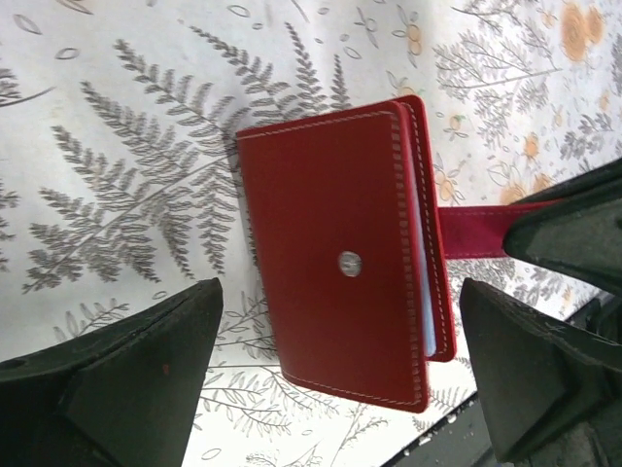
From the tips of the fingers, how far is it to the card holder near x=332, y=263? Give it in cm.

around 1 cm

